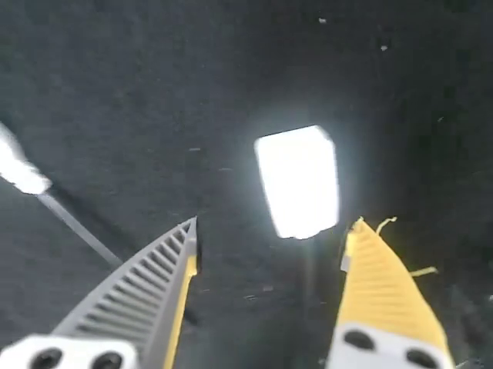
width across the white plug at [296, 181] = 3.7 centimetres
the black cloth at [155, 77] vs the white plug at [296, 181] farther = the white plug
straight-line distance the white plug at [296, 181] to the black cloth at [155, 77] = 8.1 centimetres
